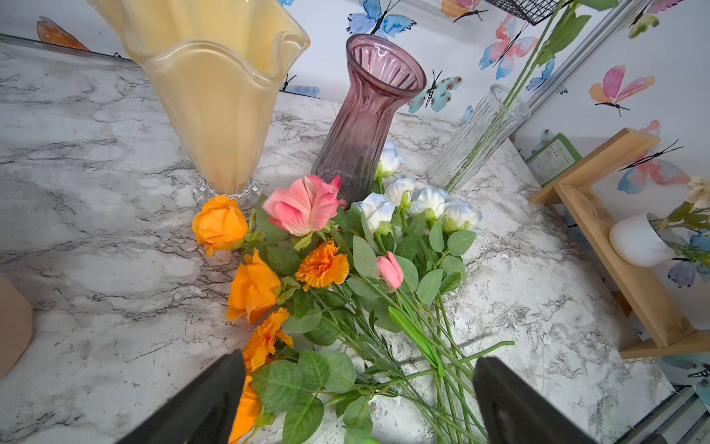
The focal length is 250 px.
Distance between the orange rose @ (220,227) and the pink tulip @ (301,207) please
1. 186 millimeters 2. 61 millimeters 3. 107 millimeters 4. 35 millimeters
3.
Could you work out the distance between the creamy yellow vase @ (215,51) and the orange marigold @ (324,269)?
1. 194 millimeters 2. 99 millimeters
1.
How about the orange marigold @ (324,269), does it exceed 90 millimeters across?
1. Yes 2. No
2.
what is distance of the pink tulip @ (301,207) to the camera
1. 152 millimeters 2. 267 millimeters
2.
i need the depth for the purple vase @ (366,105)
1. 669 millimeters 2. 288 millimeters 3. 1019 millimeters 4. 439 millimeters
2.
